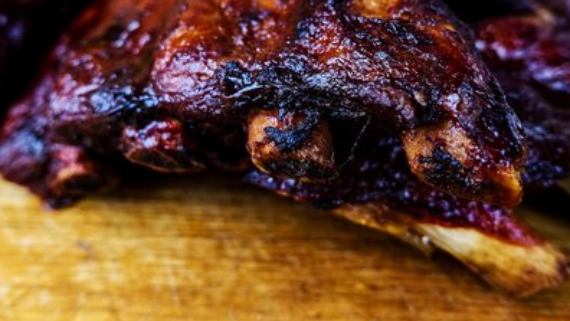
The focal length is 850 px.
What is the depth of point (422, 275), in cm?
22.1
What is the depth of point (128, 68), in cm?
21.8
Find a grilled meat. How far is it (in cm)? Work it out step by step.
Location: (264, 74)
Edge pixels: (13, 108), (488, 74)
Span in the image = √((488 - 13)² + (108 - 74)²) = 476 px
Physical span ≈ 11.5 cm
Distance = focal length × physical span / span in the image = 850 × 11.5 / 476 = 20.5 cm
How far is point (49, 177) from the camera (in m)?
0.23
